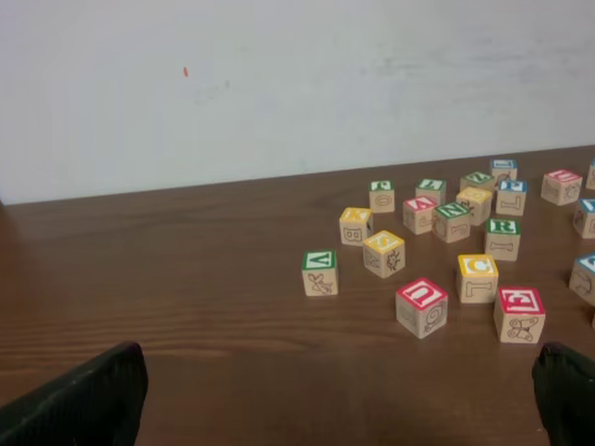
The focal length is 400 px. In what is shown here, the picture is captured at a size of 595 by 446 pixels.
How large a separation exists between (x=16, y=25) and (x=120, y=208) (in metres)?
0.264

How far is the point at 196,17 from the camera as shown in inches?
20.87

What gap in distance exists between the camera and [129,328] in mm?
376

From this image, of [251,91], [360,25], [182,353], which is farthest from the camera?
[251,91]

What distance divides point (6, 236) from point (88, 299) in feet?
0.826

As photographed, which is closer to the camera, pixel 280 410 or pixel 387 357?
pixel 280 410

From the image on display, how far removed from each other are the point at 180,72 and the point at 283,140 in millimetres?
166

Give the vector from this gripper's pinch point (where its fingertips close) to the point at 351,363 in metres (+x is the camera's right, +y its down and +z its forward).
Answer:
(0.032, 0.072, 0.205)

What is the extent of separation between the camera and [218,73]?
56.3 cm

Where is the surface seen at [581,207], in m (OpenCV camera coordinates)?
(0.289, -0.016, 0.380)

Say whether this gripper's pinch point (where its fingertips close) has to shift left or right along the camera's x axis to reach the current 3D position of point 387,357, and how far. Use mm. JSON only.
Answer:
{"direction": "right", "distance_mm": 60}

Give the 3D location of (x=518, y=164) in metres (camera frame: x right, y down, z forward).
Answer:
(0.316, -0.084, 0.546)

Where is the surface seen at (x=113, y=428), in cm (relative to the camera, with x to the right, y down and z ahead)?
(-3.8, 4.3, 8.8)

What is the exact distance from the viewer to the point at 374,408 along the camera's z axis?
0.869 feet

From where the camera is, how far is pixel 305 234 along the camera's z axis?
0.470 meters

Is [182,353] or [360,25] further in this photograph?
[360,25]

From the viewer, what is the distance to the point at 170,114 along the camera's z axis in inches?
23.45

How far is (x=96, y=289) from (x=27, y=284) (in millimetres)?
90

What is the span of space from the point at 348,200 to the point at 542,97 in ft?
1.048

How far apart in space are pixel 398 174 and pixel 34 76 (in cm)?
52.3

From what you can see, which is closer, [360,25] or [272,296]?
[272,296]

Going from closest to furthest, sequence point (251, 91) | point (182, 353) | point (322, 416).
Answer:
point (322, 416), point (182, 353), point (251, 91)

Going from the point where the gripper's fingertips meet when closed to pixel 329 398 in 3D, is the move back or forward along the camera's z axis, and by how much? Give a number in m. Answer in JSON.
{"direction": "forward", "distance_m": 0.183}

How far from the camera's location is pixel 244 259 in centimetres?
44.5

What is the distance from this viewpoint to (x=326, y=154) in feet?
1.995

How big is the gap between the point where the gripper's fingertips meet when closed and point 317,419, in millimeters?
196

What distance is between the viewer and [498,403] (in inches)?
9.88
